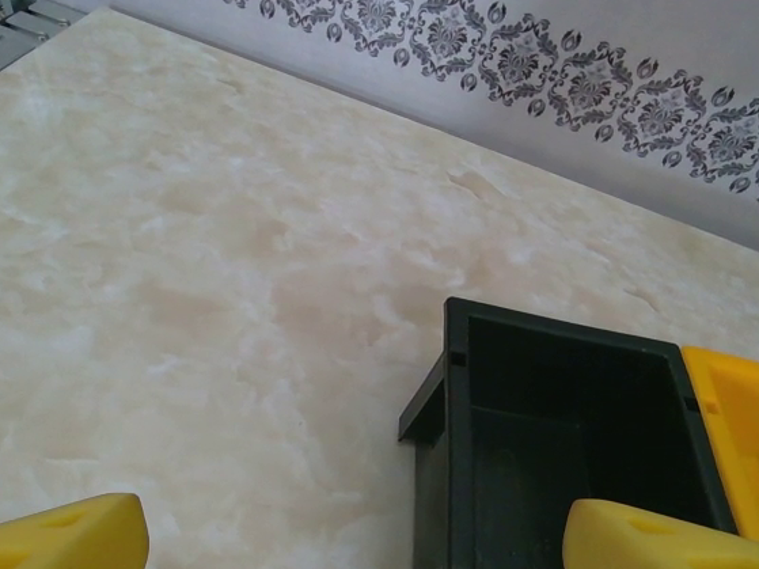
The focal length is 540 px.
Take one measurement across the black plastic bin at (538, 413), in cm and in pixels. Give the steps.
Actual span ≈ 13.0 cm
Opposite edges: (416, 473), (721, 487)
Span in pixels = sqrt((721 - 416)^2 + (487 - 473)^2) = 305 px
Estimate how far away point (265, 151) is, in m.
0.402
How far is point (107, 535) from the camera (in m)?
0.081
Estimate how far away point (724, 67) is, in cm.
38.1
